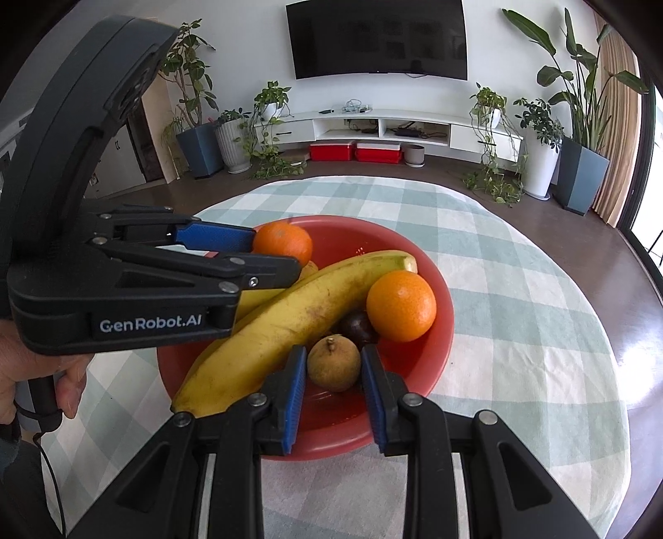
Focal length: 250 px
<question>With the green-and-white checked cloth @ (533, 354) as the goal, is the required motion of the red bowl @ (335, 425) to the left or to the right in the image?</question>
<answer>right</answer>
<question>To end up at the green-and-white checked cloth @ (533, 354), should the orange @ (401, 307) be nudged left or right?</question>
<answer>right</answer>
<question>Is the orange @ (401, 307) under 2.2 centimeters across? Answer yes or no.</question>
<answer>no</answer>
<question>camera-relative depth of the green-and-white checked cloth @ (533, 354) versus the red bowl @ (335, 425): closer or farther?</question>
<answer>farther</answer>
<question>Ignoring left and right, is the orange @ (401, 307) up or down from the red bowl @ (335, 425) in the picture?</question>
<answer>up</answer>
